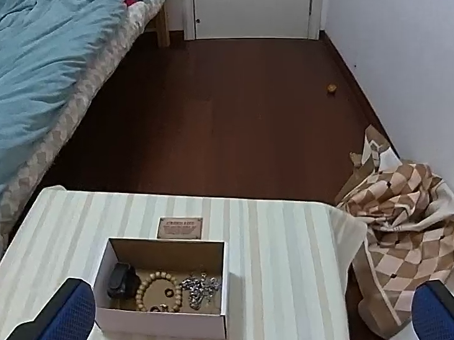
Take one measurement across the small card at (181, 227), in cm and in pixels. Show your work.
Real size ≈ 7.7 cm
Edges: (158, 227), (202, 227)
Size in the image = 202 − 158 = 44 px
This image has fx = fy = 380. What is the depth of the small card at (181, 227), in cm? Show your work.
Depth = focal length × real size ÷ size in the image = 380 × 7.7 ÷ 44 = 66.5 cm
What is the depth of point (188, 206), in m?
0.682
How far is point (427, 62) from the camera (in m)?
1.135
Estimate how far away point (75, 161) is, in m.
1.496
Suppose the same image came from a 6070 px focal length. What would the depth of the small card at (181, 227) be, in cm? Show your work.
Depth = focal length × real size ÷ size in the image = 6070 × 7.7 ÷ 44 = 1062.2 cm
